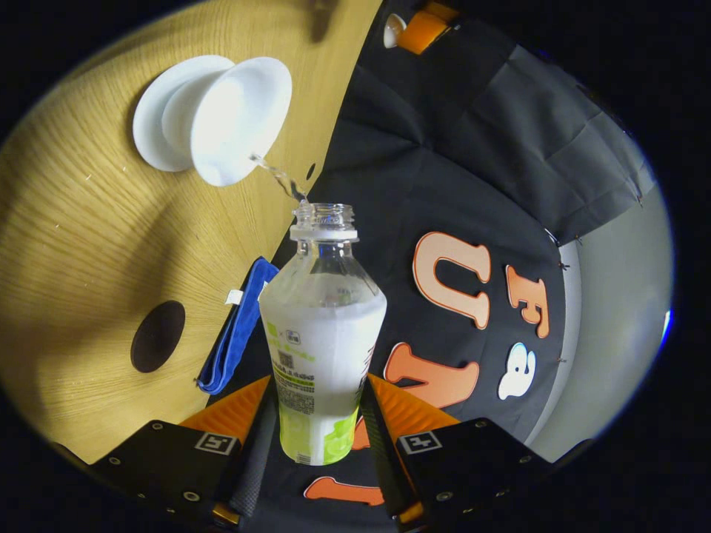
Judging from the image, how far is the point at 407,206 from the point at 341,381? (Unit: cm) Round it.
Answer: 60cm
Find the depth of the point at 346,228. (Unit: cm) Round it.
Answer: 9cm
Is a bottle visible?
Answer: Yep
